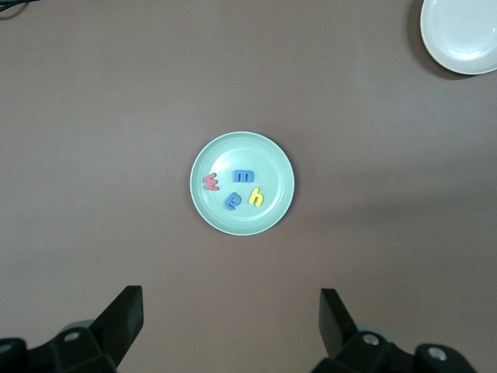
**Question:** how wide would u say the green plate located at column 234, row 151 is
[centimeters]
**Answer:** Width-wise, the green plate located at column 234, row 151 comes in at 20.2 centimeters.

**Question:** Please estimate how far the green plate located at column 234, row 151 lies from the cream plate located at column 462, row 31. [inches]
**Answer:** The distance from the green plate located at column 234, row 151 to the cream plate located at column 462, row 31 is 18.8 inches.

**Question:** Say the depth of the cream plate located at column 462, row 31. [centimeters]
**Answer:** The cream plate located at column 462, row 31 is at a depth of 55.0 centimeters.

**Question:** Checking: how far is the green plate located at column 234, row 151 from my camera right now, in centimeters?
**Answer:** The green plate located at column 234, row 151 sits 59.0 centimeters from the camera.

